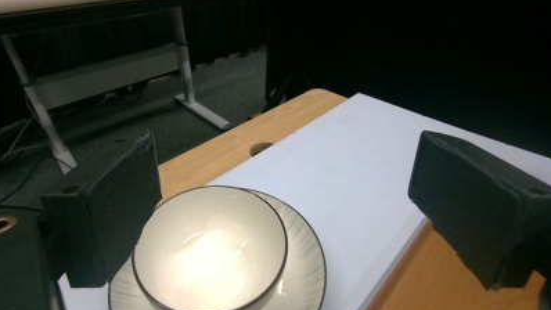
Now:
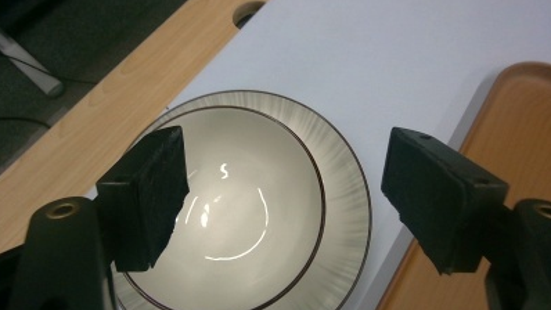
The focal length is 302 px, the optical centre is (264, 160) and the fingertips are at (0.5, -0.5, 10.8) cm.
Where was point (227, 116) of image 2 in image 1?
[231, 192]
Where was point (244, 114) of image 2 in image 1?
[243, 192]
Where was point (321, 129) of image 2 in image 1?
[298, 223]
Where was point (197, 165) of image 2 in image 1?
[202, 228]
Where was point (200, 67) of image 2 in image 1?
[218, 176]
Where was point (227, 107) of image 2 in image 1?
[232, 186]
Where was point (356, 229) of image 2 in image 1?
[313, 297]
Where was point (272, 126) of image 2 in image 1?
[259, 203]
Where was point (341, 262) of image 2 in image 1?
out of view
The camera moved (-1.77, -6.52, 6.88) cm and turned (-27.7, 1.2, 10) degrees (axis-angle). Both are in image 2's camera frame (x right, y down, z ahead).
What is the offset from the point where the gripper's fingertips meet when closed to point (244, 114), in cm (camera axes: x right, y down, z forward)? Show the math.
Same point in image 1: (243, 192)
Lens distortion: small
Corrected for the turn = (243, 192) rotated by (27.7, -1.2, -10) degrees = (228, 45)
Parallax in y = 45 − 114 = -69 px
Pixels from centre = 45 − 160 = -115 px
Depth = (focal length × move down − pixels from centre × move ahead) / parallax = (302 × (-6.52) − (-115) × 6.88) / (-69) = (-1969.04 − (-791.2)) / (-69) = -1177.84 / (-69) = 17.1 cm
Right of the camera = (x − centre x) × depth / focal length = (244 − 264) × 17.1 / 302 = -1.1 cm
Down from the camera = (y − centre y) × depth / focal length = (114 − 160) × 17.1 / 302 = -2.6 cm
Offset = (right, down, depth) − fingertips = (-1.1, -2.6, 17.1) − (0.5, -0.5, 10.8) = (-1.6, -2.1, 6.3) cm
Between the fingers? no
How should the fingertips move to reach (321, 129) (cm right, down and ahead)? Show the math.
Same point in image 1: (298, 223)
Lens distortion: small
Corrected for the turn = (298, 223) rotated by (27.7, -1.2, -10) degrees = (290, 68)
Parallax in y = 68 − 129 = -61 px
Pixels from centre = 68 − 160 = -92 px
Depth = (focal length × move down − pixels from centre × move ahead) / parallax = (302 × (-6.52) − (-92) × 6.88) / (-61) = (-1969.04 − (-632.96)) / (-61) = -1336.08 / (-61) = 21.9 cm
Right of the camera = (x − centre x) × depth / focal length = (321 − 264) × 21.9 / 302 = 4.1 cm
Down from the camera = (y − centre y) × depth / focal length = (129 − 160) × 21.9 / 302 = -2.2 cm
Offset = (right, down, depth) − fingertips = (4.1, -2.2, 21.9) − (0.5, -0.5, 10.8) = (3.6, -1.7, 11.1) cm
Between the fingers? no
